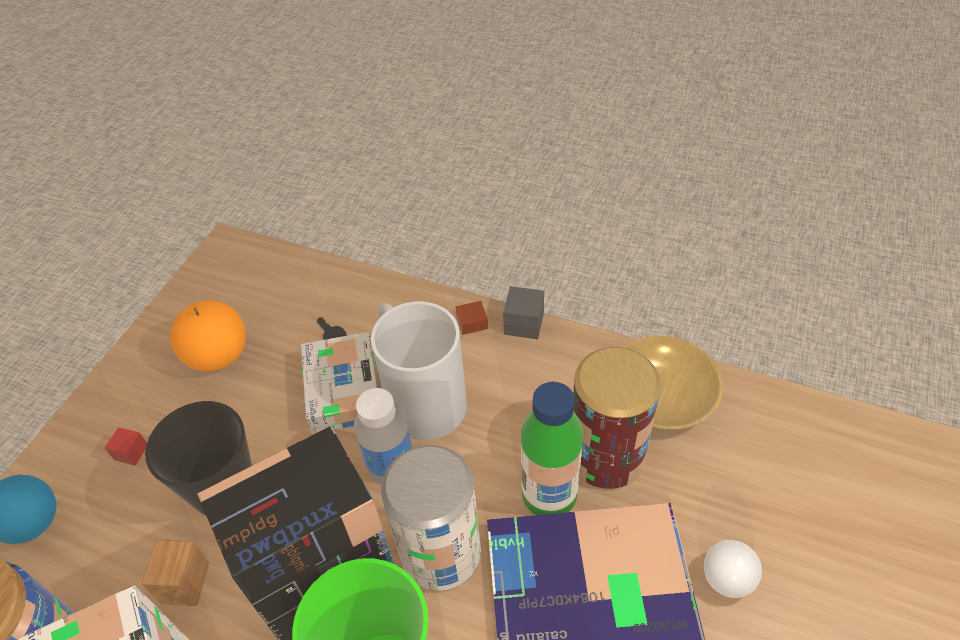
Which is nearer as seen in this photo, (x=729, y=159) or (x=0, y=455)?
(x=0, y=455)

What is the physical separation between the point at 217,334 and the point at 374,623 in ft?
1.009

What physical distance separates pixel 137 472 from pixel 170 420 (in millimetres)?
94

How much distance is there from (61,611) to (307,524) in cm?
21.9

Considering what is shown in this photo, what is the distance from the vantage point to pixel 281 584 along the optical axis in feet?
1.748

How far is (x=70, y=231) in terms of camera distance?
1968mm

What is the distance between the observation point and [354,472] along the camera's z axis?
21.07 inches

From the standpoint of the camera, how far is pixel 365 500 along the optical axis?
522 millimetres

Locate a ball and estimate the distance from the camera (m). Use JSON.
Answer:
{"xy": [732, 568], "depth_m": 0.604}

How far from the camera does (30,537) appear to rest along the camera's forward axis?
0.667 metres

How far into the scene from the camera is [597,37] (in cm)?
239.7

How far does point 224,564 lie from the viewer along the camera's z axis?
0.667 m

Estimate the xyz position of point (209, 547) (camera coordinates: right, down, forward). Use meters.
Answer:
(-0.227, 0.191, 0.677)

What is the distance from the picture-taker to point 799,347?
64.89 inches

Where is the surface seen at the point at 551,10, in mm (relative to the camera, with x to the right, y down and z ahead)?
(222, -960, 2503)

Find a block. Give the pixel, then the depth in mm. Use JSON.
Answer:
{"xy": [126, 446], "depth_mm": 718}

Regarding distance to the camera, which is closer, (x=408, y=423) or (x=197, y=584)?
(x=197, y=584)

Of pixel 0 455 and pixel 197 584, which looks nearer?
pixel 197 584

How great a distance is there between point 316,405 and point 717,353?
1.115m
